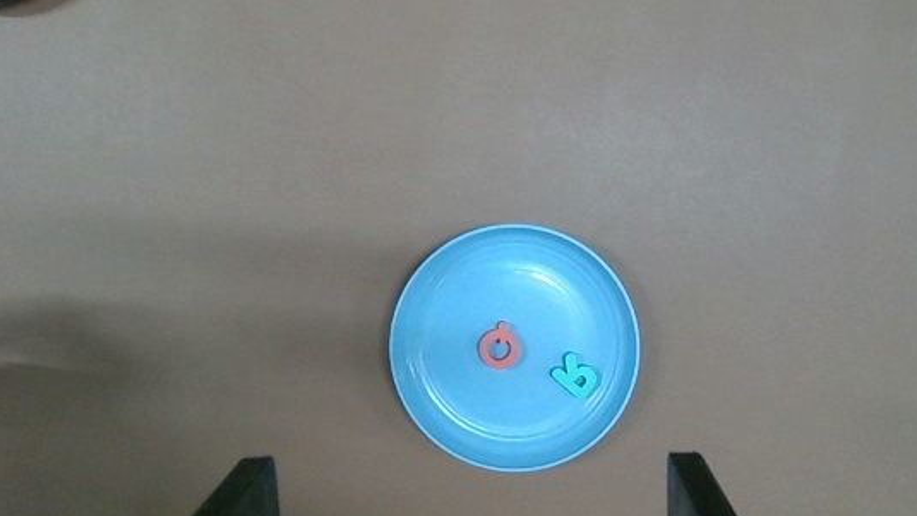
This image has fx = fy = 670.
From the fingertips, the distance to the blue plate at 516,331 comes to 15 in.
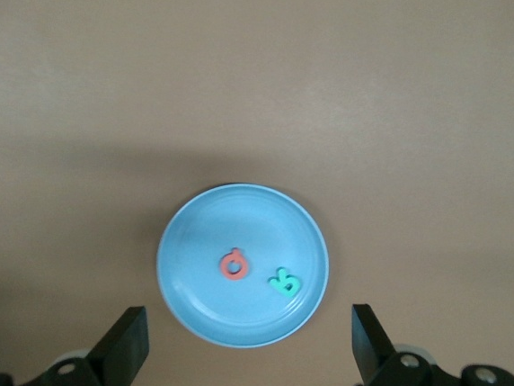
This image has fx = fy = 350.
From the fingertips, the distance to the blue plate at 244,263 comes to 10 in.
